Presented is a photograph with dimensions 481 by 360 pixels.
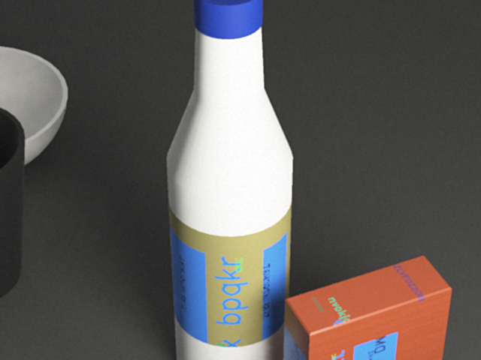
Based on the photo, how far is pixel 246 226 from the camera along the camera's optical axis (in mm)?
587

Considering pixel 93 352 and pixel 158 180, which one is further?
pixel 158 180

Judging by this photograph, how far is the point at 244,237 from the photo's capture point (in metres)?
0.59

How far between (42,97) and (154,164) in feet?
0.30

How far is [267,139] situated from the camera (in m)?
0.57

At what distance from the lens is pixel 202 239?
1.949ft

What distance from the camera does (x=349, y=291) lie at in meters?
0.59

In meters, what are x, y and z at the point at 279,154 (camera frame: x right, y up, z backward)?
(0.018, 0.012, -0.582)

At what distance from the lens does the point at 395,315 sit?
0.59 meters

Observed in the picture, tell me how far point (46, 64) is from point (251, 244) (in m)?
0.29

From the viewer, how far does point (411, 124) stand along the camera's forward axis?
0.85 meters

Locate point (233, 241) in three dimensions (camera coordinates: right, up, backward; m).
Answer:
(-0.003, -0.029, -0.591)

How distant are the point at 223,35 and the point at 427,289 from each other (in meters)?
0.16

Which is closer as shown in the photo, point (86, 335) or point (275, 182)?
point (275, 182)

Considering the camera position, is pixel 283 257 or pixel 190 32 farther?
pixel 190 32

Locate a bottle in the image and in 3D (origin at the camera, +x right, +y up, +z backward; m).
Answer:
[229, 196], at (-0.005, -0.008, -0.574)

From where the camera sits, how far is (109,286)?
0.73 metres

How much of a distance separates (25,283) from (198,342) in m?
0.14
